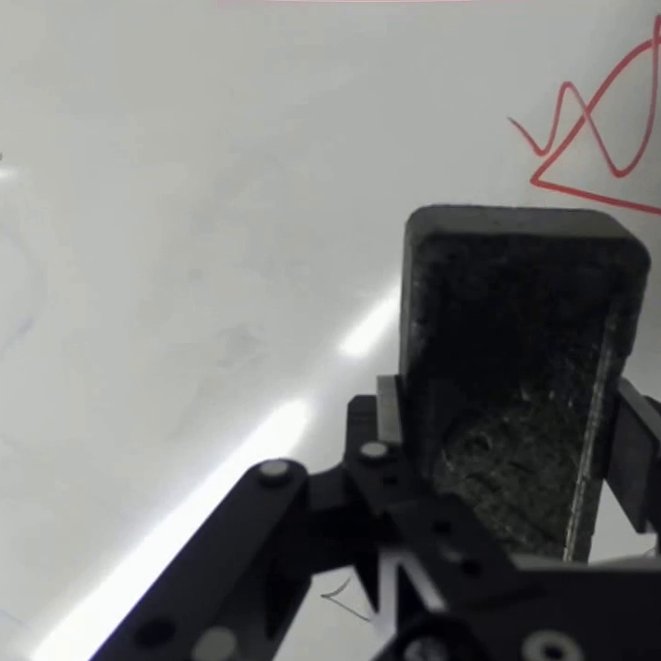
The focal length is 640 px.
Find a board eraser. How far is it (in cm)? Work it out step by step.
Position in the image: (526, 276)
Endpoints: (400, 361), (615, 390)
Apparent size = √((615 - 400)² + (390 - 361)²) = 217 px
Actual size ≈ 4.9 cm
Depth = focal length × actual size / apparent size = 640 × 4.9 / 217 = 14.5 cm
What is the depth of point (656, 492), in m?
0.128
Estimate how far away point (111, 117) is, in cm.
26.3
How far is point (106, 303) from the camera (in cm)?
29.2
